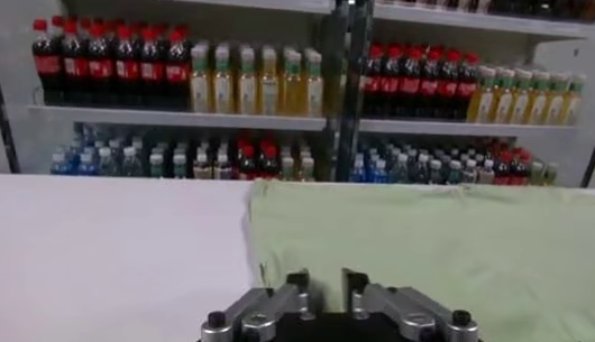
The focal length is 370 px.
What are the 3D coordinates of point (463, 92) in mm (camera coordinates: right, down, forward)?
(579, -273, 1294)

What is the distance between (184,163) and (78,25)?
51.1 centimetres

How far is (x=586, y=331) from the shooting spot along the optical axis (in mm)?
294

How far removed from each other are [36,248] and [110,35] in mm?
960

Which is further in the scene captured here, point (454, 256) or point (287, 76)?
point (287, 76)

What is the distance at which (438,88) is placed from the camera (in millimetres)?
1276

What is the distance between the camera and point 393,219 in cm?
45.3

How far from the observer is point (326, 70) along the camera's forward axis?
1.234 metres

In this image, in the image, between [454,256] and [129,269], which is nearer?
[129,269]

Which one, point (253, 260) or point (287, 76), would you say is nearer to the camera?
point (253, 260)

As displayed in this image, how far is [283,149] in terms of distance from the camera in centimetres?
138.0

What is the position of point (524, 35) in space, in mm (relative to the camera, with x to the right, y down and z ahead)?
(982, -584, 1597)

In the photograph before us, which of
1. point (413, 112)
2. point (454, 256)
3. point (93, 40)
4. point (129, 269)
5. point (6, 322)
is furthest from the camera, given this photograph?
point (413, 112)

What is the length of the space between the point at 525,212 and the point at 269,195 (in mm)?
353

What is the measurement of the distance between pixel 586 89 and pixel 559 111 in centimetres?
13.5

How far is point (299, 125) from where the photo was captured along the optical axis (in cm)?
121.9

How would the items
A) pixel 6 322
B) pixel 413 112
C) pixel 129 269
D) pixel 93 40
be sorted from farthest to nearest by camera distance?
pixel 413 112, pixel 93 40, pixel 129 269, pixel 6 322

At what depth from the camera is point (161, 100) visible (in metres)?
1.177

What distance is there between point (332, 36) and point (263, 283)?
3.308 feet

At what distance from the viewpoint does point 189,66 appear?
1.157 metres

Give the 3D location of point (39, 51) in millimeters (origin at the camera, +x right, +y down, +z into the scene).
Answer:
(-729, -339, 1072)

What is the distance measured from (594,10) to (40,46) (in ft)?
5.900

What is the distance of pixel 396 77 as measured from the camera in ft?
4.103
